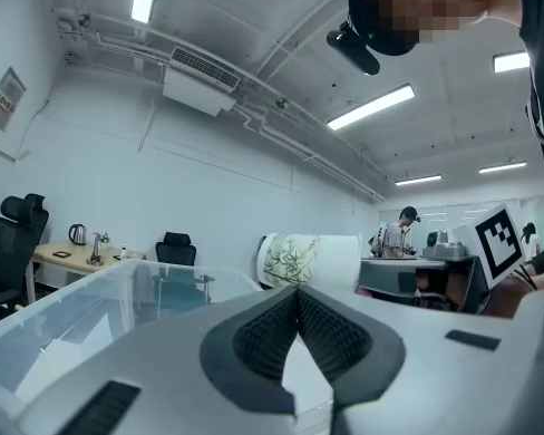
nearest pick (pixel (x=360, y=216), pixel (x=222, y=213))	Pixel (x=222, y=213)
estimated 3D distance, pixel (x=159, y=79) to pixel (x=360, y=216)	582 cm
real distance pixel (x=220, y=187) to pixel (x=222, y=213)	40 cm
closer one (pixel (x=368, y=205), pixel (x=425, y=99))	Pixel (x=425, y=99)
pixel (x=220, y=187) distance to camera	257 cm
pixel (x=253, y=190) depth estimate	289 cm
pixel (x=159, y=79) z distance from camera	182 cm
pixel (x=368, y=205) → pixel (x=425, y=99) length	392 cm
